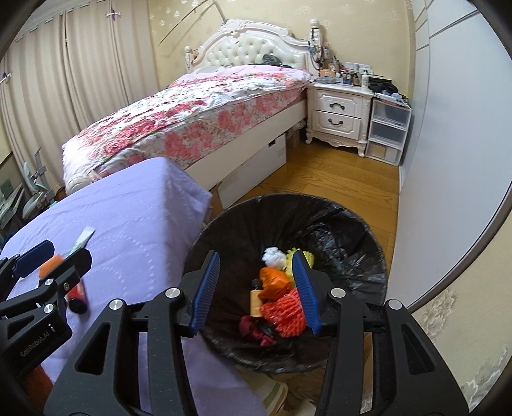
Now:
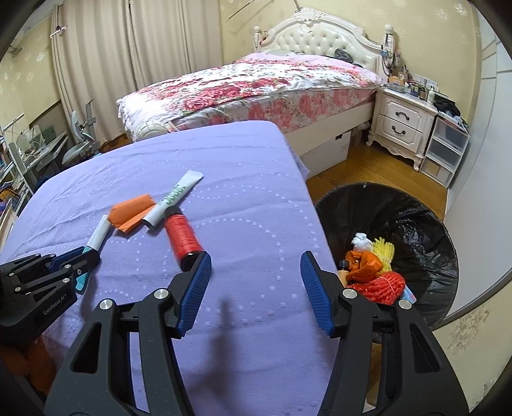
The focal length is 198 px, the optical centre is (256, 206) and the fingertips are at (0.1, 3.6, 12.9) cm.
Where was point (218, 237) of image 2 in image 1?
[94, 284]
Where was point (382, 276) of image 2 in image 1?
[290, 293]
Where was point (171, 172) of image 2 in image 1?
[77, 229]
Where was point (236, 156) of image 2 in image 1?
[119, 205]
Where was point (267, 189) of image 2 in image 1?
[128, 236]
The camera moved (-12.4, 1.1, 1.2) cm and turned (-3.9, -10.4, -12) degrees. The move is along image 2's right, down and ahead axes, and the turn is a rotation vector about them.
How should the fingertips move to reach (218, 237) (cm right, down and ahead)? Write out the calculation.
Match in image 1: (94, 284)
Lens distortion: too large to triangulate
Depth by eye: about 16.8 cm
Right of the camera = (x - centre x) * depth / focal length = (218 - 256) * 16.8 / 198 = -3.2 cm
Down from the camera = (y - centre y) * depth / focal length = (237 - 206) * 16.8 / 198 = 2.6 cm
From the fingertips = (right, down, depth) - fingertips = (-3.2, 2.6, 16.8) - (0.1, 3.6, 12.9) = (-3.3, -1.0, 3.9) cm
Would the fingertips close on that exact spot? no
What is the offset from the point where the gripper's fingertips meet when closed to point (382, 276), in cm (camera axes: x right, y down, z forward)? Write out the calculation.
Match in image 1: (290, 293)
Lens distortion: too large to triangulate
Depth by eye: about 24.5 cm
Right of the camera: about 19.3 cm
Down from the camera: about 10.7 cm
From the fingertips = (right, down, depth) - fingertips = (19.3, 10.7, 24.5) - (0.1, 3.6, 12.9) = (19.2, 7.1, 11.6) cm
Would the fingertips close on that exact spot? no
